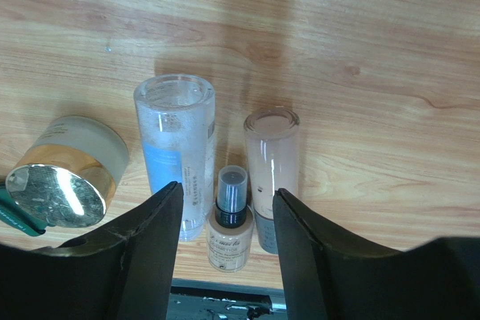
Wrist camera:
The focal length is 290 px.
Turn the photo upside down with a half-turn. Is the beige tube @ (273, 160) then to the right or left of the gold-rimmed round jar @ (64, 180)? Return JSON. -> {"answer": "left"}
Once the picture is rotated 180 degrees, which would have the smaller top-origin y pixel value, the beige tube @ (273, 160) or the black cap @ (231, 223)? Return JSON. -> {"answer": "the black cap"}
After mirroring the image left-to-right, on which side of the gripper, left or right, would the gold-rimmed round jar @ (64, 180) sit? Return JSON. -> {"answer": "right"}
